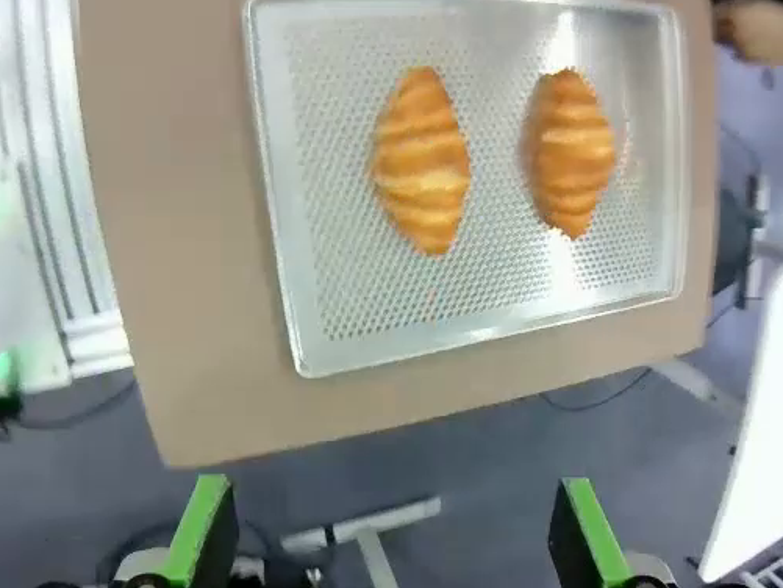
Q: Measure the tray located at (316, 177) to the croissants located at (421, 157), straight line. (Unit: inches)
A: 3.3 in
